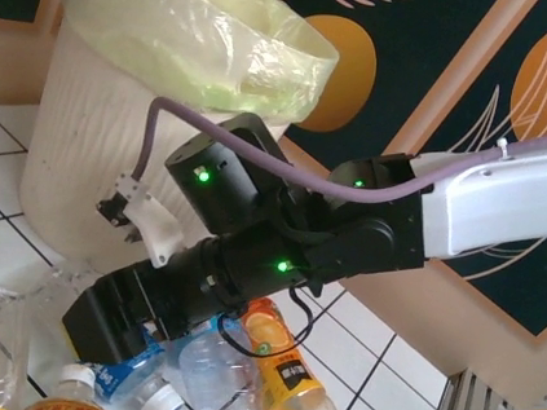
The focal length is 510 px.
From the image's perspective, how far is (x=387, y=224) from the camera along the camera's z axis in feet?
1.027

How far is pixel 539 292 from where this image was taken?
2.435 feet

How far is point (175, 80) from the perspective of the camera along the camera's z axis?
0.416m

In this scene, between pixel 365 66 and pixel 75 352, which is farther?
pixel 365 66

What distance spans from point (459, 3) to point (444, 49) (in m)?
0.061

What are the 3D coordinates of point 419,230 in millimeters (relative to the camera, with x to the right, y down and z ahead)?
(89, 16, 316)

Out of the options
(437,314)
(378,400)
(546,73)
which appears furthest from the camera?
(437,314)

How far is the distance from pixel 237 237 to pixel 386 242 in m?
0.099

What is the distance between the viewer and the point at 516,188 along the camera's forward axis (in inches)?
12.21

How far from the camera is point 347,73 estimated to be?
81.2 centimetres

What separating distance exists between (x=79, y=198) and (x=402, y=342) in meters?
0.516

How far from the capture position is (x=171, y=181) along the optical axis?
1.569ft

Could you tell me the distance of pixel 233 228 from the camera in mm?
337

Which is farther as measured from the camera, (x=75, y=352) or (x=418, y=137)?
(x=418, y=137)

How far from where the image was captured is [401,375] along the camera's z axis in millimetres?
690

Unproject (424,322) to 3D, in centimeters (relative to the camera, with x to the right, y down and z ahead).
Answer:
(24.5, 19.1, 82.3)

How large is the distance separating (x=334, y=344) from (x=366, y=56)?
0.432m

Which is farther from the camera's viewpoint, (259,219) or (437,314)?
(437,314)

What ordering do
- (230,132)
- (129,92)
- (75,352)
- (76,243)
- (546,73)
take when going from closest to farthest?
(230,132) → (75,352) → (129,92) → (76,243) → (546,73)

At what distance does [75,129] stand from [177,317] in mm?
210

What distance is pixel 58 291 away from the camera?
48.6 centimetres

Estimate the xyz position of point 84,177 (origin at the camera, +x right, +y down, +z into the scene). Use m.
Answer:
(-0.178, -0.025, 0.481)

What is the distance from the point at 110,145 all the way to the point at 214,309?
0.190m
